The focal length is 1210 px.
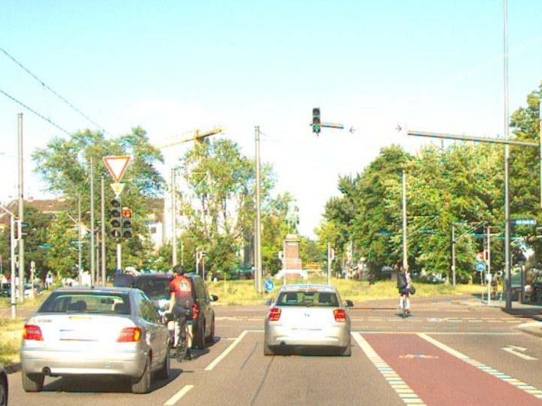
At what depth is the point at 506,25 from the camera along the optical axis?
170 feet

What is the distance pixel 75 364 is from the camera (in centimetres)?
1580

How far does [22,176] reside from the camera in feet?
244

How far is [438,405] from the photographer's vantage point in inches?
581

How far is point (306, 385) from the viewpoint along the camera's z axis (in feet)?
58.2

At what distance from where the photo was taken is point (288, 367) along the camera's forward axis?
70.6 ft

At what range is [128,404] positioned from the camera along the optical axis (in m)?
15.1

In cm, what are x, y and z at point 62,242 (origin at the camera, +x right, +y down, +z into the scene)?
(-1351, 245, 7940)

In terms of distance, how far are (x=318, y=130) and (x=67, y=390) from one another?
953 inches

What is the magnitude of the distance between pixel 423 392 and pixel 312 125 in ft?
80.3

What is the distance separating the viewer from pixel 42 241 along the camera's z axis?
79.9 m

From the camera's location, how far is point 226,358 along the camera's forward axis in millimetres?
23726

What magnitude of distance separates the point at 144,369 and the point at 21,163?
5997cm

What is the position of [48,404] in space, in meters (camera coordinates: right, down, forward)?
(-2.78, 2.40, 15.18)

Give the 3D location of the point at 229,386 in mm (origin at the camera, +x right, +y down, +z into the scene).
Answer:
(-609, 2573, 17644)
